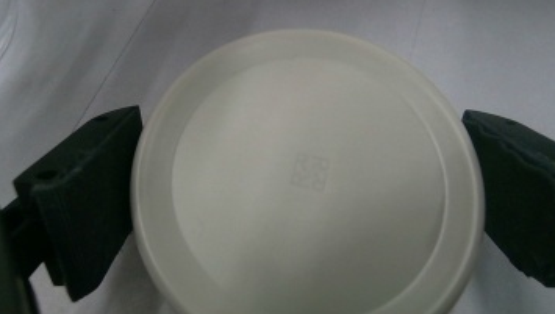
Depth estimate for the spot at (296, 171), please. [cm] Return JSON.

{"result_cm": 7.6}

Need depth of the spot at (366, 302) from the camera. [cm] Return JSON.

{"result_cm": 6.4}

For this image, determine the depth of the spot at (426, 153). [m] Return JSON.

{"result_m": 0.077}

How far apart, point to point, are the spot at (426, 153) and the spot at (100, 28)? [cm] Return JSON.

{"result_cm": 11.1}

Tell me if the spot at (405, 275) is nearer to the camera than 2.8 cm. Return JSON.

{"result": false}

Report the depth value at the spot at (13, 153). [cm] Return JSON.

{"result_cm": 9.9}

